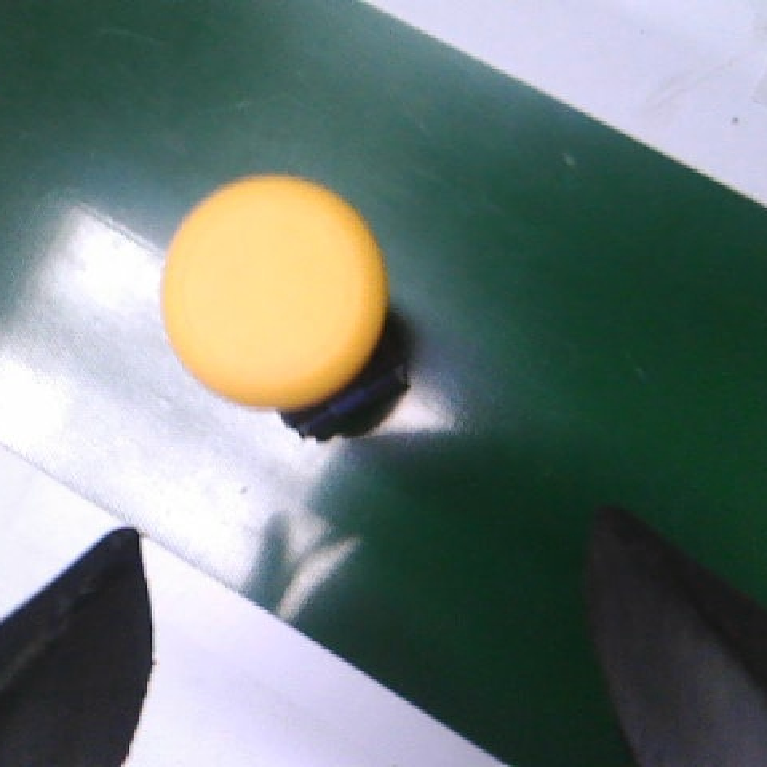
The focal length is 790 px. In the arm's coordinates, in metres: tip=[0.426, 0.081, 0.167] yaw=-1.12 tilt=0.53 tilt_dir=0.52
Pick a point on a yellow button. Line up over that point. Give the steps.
Yellow button: at (274, 280)
Going straight down, the gripper lands at: (391, 546)
Gap right in the image: about -0.014 m
Gap up in the image: about 0.045 m
Image right, in the arm's axes = (cos(yaw), sin(yaw)) = (cos(-1.12), sin(-1.12)) = (0.436, -0.900)
Image up, in the arm's axes = (-sin(yaw), cos(yaw)) = (0.900, 0.436)
Move = gap right * image right + gap up * image up = -0.014 * (0.436, -0.900) + 0.045 * (0.900, 0.436) = (0.034, 0.032) m
Target = tip + move = (0.426, 0.081) + (0.034, 0.032) = (0.460, 0.113) m
Distance to move = sqrt(0.034^2 + 0.032^2) = 0.047 m
Lined up already (within 0.02 m)? 0.047 >= 0.02, so no
